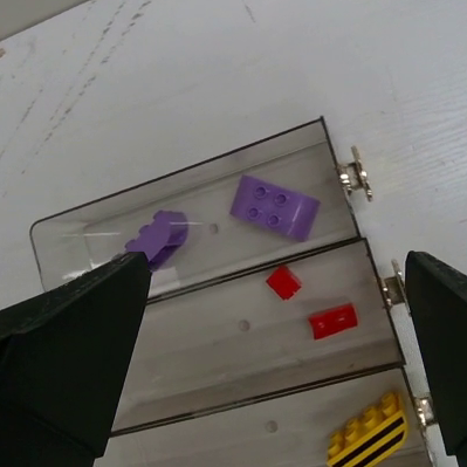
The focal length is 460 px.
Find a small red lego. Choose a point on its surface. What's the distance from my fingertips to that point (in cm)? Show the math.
Where the fingertips would meet: at (273, 261), depth ~ 14.9 cm
Small red lego: at (283, 281), depth ~ 33.1 cm
Forward = object depth - fingertip depth = 33.1 - 14.9 = 18.2 cm
Right of the fingertips ~ 0.0 cm
Down from the fingertips ~ 3.4 cm
Distance = sqrt(forward**2 + right**2 + down**2) = sqrt(18.2**2 + 0.0**2 + 3.4**2) = 18.5 cm
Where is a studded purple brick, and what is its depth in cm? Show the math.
Position in the image: (286, 211)
Edge pixels: (236, 193), (313, 222)
Span in the image = sqrt((313 - 236)**2 + (222 - 193)**2) = 82 px
Real span ~ 6.1 cm
Depth = focal length * real span / span in the image = 460 * 6.1 / 82 = 34.2 cm
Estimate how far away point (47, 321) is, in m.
0.090
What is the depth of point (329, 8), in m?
0.348
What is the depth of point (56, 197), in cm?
38.9
